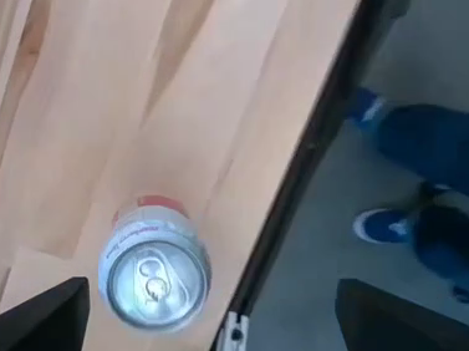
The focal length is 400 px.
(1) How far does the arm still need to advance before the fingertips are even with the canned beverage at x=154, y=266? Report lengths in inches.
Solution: 3.8 in
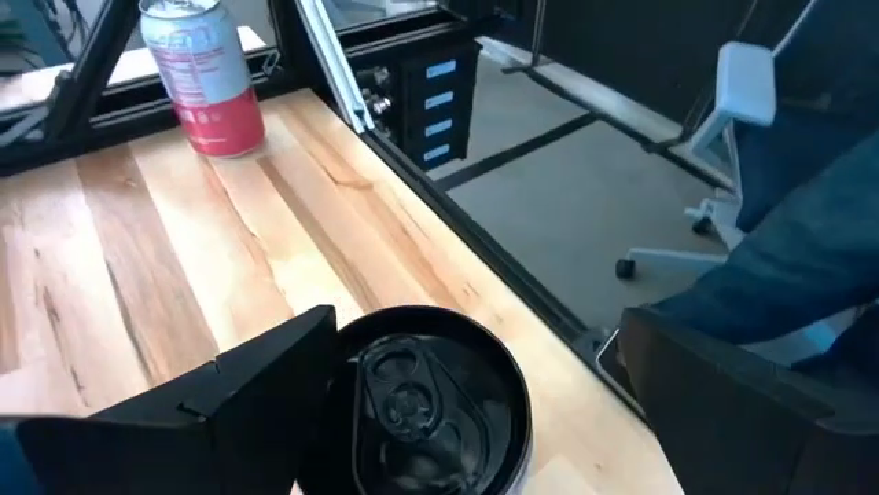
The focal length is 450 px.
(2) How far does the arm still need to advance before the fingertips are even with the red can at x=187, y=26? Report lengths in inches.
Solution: 10.0 in
